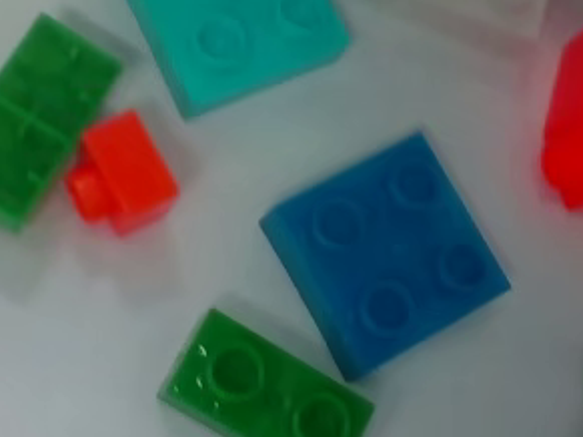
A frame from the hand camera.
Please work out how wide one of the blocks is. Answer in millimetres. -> 33
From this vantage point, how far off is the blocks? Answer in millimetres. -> 205
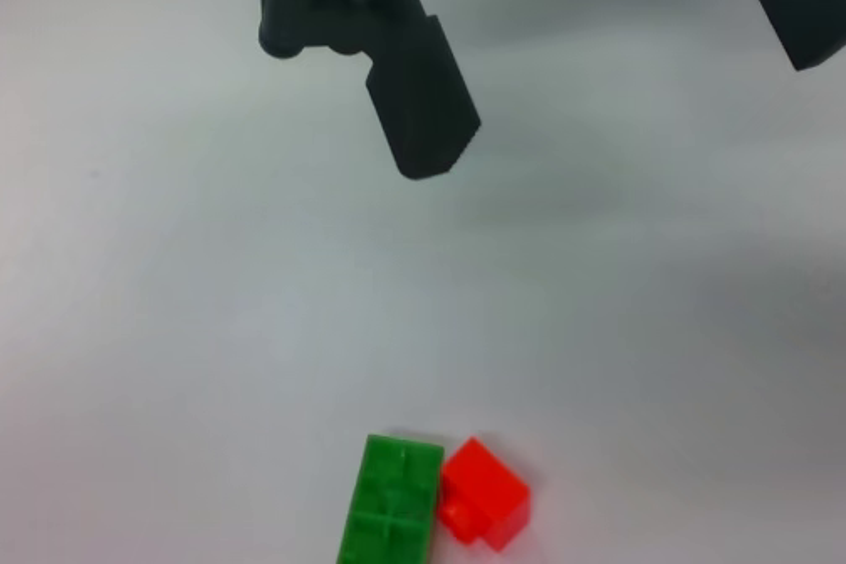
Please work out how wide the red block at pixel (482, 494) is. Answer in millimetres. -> 20
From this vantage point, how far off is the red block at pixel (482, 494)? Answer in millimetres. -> 199
